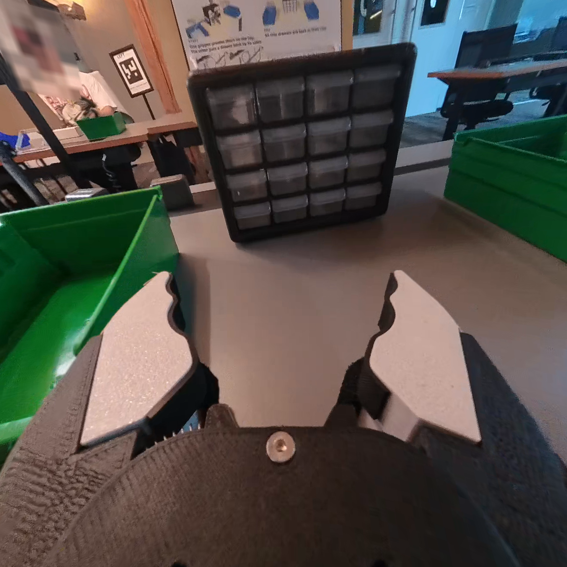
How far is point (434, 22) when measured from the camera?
3.717 meters

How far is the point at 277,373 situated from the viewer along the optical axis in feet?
0.718

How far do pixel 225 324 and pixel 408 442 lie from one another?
0.754 feet

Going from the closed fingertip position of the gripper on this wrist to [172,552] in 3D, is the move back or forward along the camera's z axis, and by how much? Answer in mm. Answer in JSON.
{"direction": "back", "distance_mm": 106}

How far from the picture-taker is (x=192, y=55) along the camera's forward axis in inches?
16.39

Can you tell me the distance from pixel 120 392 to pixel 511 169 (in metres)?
0.460

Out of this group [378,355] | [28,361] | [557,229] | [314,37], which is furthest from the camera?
[314,37]

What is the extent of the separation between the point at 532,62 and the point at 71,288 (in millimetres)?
3144

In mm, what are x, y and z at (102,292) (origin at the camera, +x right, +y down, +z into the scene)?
(-255, 13, 336)

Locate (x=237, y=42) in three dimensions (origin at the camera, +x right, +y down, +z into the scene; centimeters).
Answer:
(-8.0, -42.2, 41.6)

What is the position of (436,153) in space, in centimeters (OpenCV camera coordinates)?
(41.1, -34.9, 63.7)

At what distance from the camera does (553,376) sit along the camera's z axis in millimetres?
191

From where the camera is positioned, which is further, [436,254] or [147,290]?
[436,254]

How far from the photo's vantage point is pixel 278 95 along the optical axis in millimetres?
280

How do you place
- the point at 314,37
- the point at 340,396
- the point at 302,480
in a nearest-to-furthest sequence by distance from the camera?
the point at 302,480, the point at 340,396, the point at 314,37

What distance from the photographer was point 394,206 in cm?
43.5

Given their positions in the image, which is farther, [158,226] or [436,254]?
[436,254]

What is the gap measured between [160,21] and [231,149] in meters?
0.307

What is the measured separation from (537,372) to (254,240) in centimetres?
35.7

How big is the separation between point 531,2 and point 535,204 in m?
5.882

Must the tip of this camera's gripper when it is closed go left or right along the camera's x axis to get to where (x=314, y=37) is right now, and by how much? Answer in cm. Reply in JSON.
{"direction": "right", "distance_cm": 5.7}

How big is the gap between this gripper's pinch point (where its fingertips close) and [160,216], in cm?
24.6

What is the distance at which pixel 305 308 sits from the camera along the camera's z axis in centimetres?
27.4

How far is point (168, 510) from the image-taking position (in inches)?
1.63

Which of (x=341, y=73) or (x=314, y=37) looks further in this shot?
(x=314, y=37)

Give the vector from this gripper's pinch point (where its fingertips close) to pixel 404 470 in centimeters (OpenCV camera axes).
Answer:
(2.4, 4.6, -9.8)

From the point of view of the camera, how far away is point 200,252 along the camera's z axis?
1.274 ft
